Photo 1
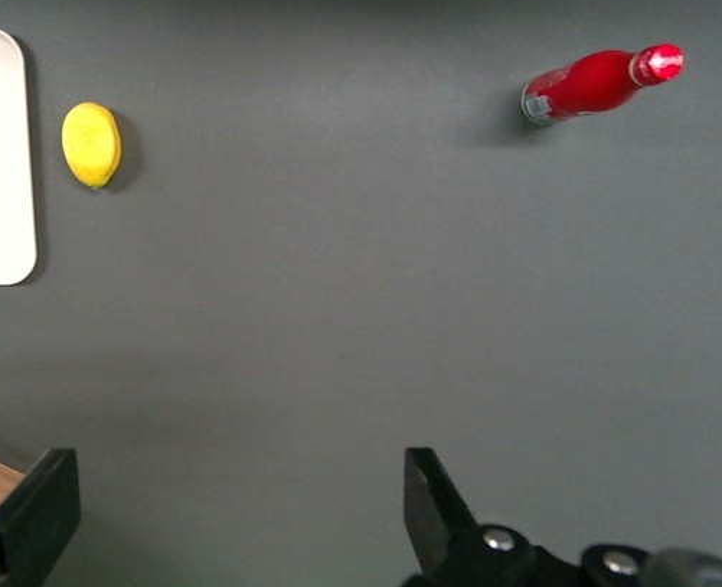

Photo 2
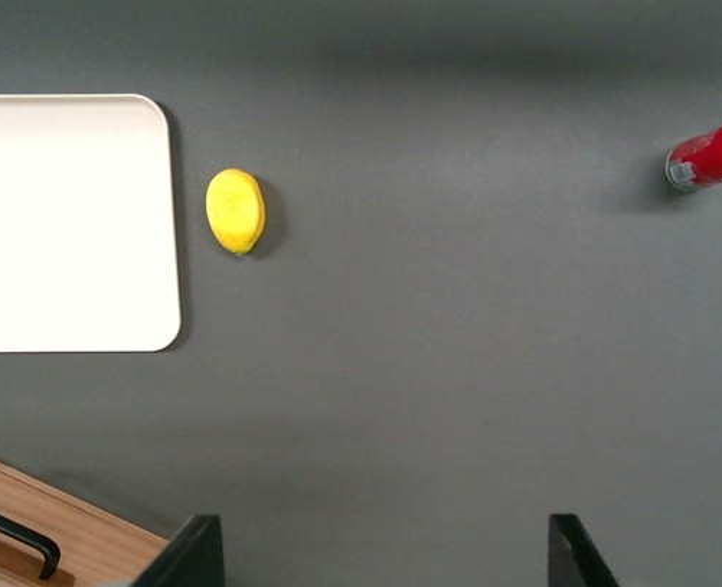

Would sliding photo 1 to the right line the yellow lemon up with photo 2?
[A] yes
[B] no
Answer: A
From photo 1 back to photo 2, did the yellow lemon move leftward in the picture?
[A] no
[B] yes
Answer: A
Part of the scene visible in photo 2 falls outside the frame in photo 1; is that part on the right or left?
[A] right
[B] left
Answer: B
